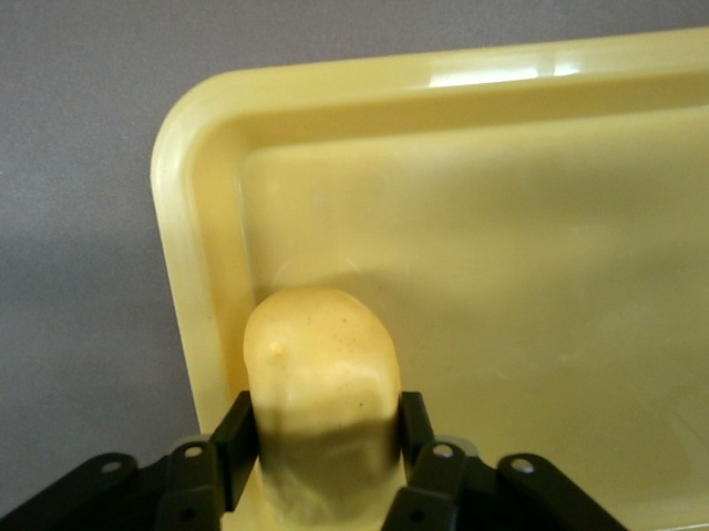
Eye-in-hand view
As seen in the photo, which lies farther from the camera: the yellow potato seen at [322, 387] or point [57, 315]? point [57, 315]
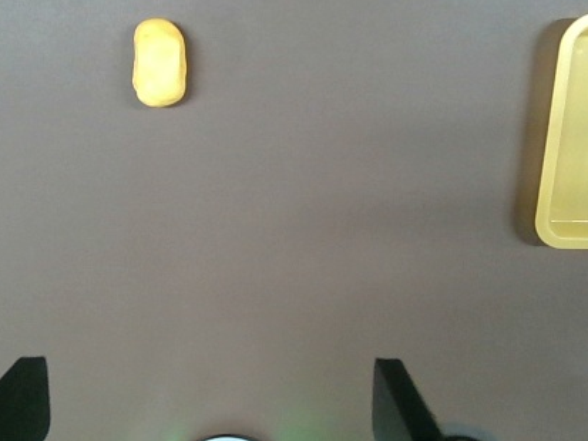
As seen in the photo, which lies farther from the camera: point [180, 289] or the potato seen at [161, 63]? point [180, 289]
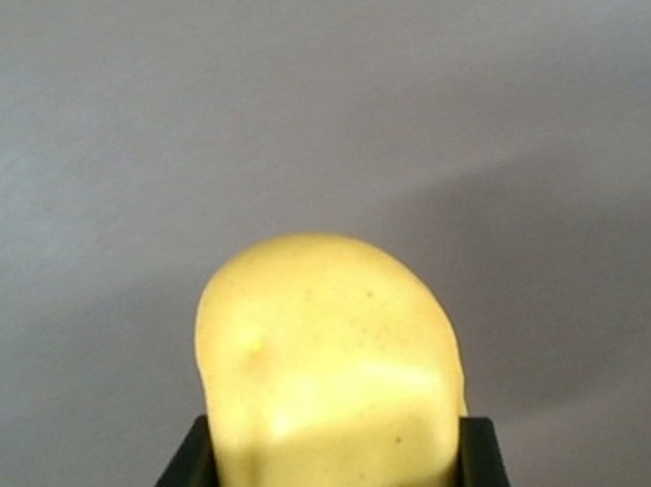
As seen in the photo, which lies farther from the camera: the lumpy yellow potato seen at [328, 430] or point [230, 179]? point [230, 179]
